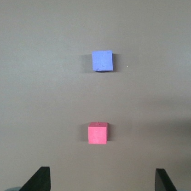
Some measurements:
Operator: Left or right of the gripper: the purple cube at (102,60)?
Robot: That's left.
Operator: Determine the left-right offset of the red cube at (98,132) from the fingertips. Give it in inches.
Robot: Just about 1.7 inches to the left.
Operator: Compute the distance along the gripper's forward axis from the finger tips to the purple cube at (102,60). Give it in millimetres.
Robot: That'd be 397 millimetres.
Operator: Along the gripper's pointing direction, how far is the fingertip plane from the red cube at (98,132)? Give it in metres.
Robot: Around 0.418 metres forward.
